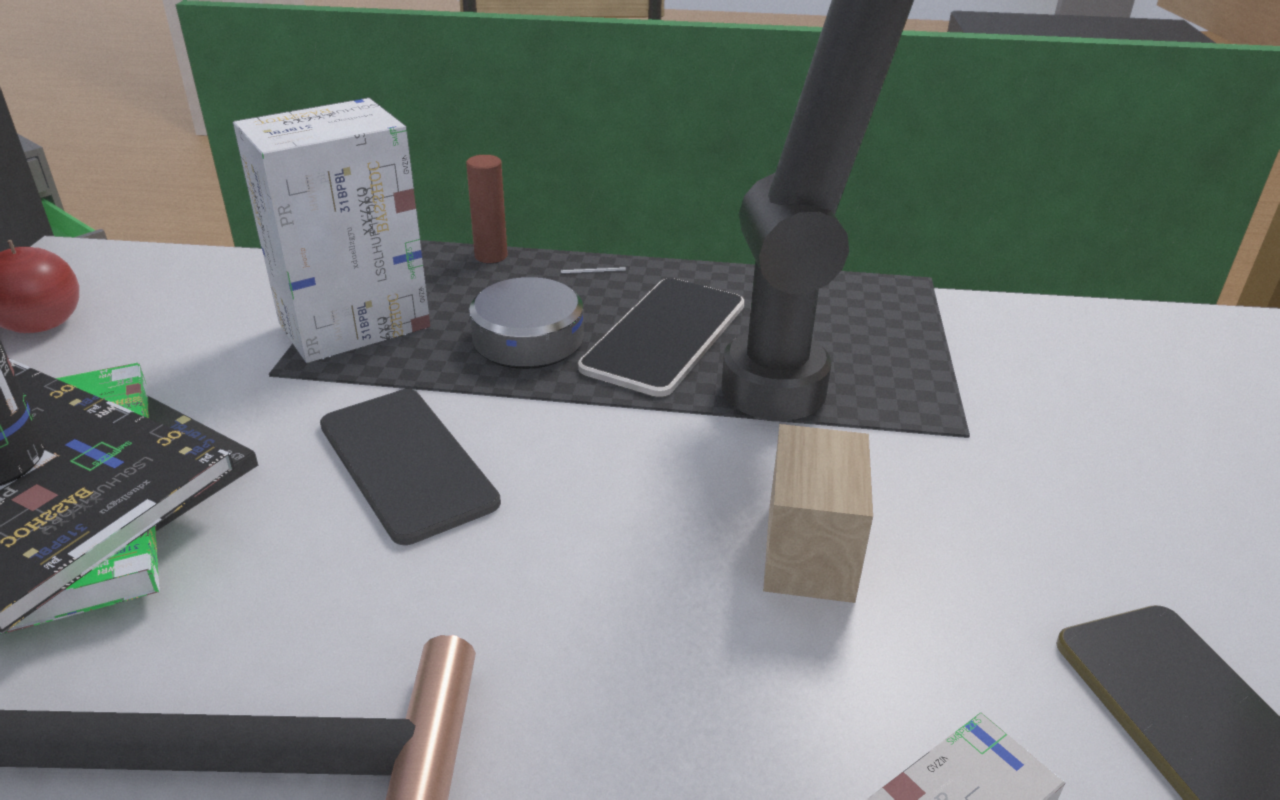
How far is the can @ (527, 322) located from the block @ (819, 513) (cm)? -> 29.0cm.
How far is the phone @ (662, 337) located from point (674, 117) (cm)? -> 47.9cm.
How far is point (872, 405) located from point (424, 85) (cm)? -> 71.5cm.
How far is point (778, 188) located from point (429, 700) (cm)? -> 35.9cm.
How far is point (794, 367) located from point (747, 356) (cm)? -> 3.4cm.
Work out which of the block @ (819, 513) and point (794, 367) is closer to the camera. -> The block @ (819, 513).
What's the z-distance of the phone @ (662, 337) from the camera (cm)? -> 75.0cm.
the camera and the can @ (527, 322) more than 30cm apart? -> Yes.
